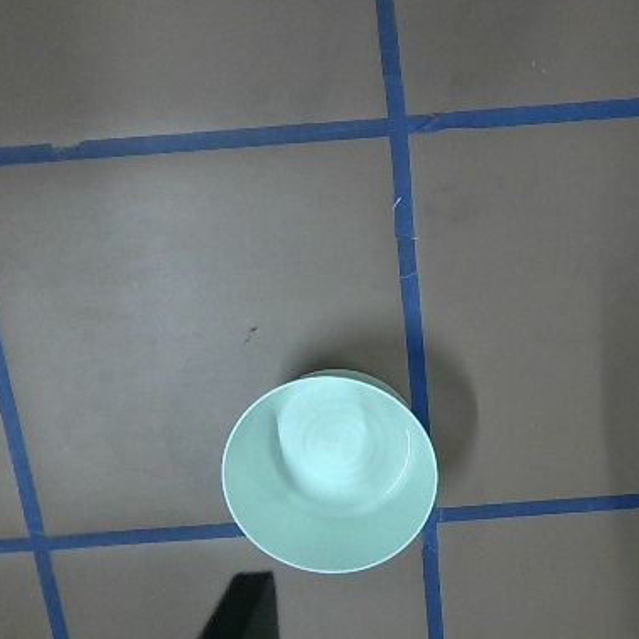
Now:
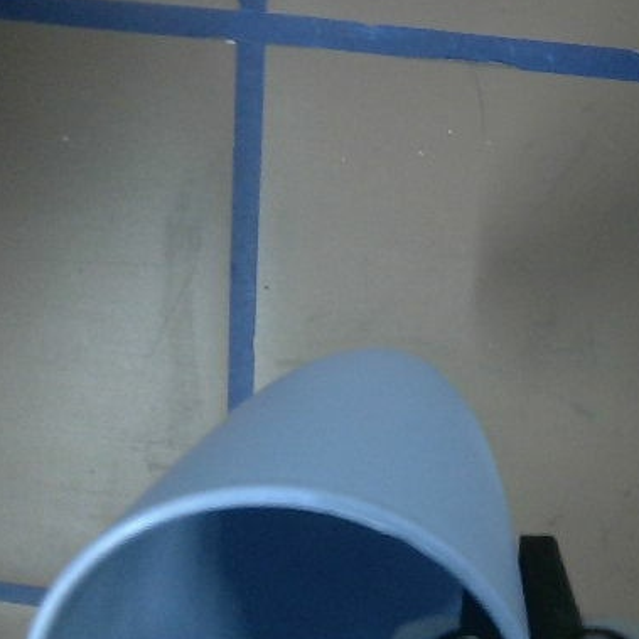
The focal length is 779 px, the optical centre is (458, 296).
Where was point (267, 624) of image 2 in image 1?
out of view
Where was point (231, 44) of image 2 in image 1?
out of view
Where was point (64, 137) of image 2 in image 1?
out of view
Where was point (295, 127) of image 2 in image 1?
out of view
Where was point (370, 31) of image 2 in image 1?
out of view
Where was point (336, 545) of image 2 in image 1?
out of view
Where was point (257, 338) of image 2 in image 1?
out of view
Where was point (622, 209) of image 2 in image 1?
out of view
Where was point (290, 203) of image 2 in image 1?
out of view
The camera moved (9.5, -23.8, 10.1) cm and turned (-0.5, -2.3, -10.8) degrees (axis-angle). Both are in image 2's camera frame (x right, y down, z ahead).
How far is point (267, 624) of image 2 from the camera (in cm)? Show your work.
Match in image 1: out of view, so can't triangulate
Depth by eye ≈ 18.1 cm
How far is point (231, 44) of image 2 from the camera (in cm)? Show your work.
Match in image 1: out of view, so can't triangulate
Depth by eye ≈ 26.3 cm
